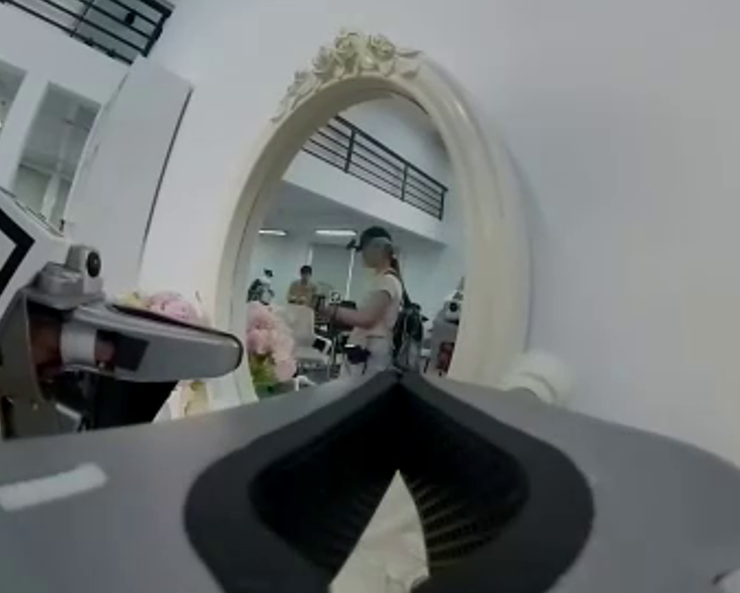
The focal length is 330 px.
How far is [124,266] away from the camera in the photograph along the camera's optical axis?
1.062m

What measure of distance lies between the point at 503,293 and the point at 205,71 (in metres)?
1.362

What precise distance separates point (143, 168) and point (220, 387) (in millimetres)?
972

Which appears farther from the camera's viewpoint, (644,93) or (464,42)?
(464,42)

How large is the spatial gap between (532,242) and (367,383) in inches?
9.55

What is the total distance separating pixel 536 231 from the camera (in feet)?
0.921

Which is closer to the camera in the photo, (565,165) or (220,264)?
(565,165)

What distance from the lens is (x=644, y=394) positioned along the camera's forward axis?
22.3cm

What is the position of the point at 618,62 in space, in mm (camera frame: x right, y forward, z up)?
(245, 220, 218)

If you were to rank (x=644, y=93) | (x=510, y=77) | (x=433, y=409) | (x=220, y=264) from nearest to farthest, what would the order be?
(x=433, y=409), (x=644, y=93), (x=510, y=77), (x=220, y=264)

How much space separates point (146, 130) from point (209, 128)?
0.416m

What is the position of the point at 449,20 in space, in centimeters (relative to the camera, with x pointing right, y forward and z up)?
(10.1, 33.5, 36.1)

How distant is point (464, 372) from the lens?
272 millimetres

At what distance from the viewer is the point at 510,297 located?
0.836ft

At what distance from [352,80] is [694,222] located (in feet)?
1.436

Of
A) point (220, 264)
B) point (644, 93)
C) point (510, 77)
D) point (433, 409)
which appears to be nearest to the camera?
point (433, 409)

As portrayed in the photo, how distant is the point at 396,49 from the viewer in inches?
13.23

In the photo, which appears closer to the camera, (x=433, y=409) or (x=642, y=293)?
(x=433, y=409)

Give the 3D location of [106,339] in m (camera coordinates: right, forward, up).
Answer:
(-0.136, 0.155, -0.028)

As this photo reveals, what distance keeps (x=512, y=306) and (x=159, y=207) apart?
1.224 meters

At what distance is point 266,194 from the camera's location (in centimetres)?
57.0

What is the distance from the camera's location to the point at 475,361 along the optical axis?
10.49 inches

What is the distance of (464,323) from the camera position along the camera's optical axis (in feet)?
0.901
